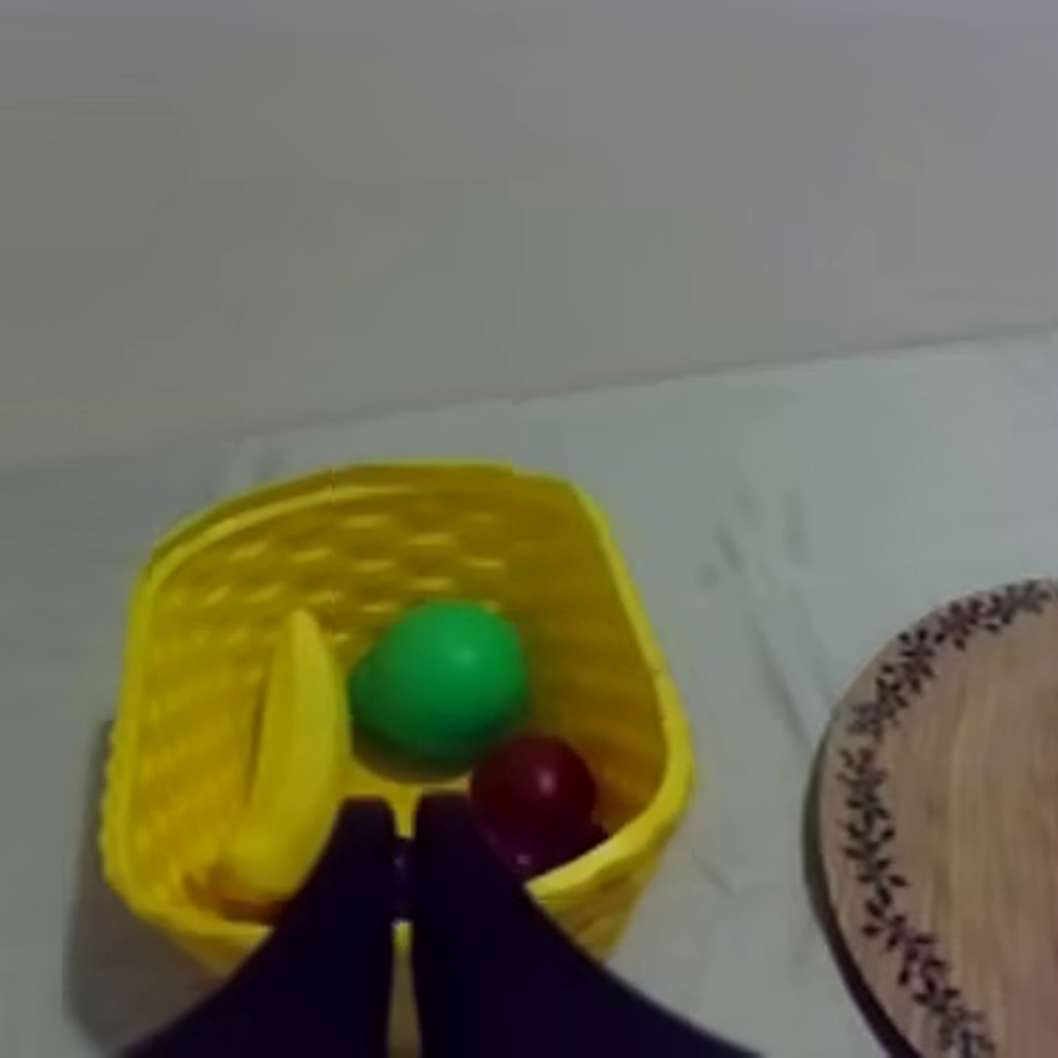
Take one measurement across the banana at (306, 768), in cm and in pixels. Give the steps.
Actual span ≈ 3.6 cm
Opposite edges: (256, 755), (343, 778)
Span in pixels = √((343 − 256)² + (778 − 755)²) = 90 px
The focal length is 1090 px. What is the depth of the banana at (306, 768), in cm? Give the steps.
Distance from the camera = focal length × actual span ÷ span in pixels = 1090 × 3.6 ÷ 90 = 43.6 cm
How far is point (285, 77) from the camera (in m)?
0.593
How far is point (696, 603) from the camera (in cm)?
51.9
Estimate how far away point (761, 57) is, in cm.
59.2
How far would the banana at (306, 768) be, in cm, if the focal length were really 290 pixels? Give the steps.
Distance from the camera = focal length × actual span ÷ span in pixels = 290 × 3.6 ÷ 90 = 11.6 cm
